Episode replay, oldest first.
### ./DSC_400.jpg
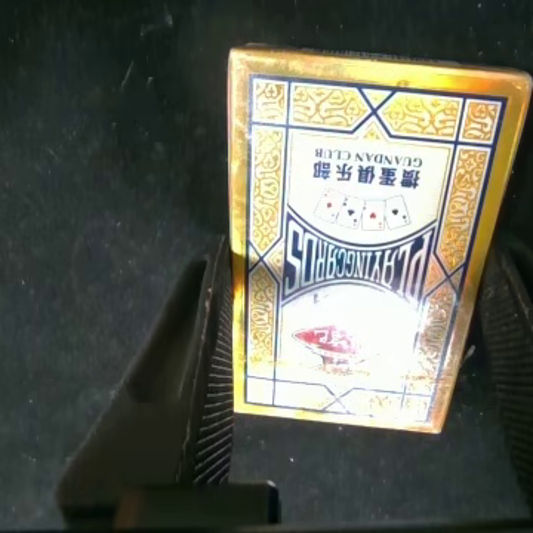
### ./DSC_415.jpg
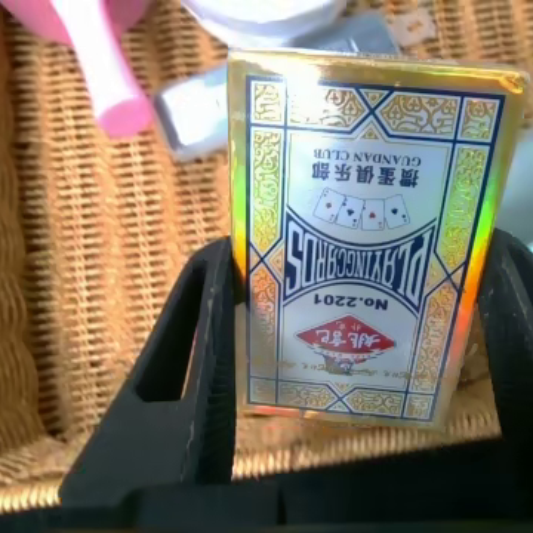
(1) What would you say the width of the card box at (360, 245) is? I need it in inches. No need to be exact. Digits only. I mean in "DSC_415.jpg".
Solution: 2
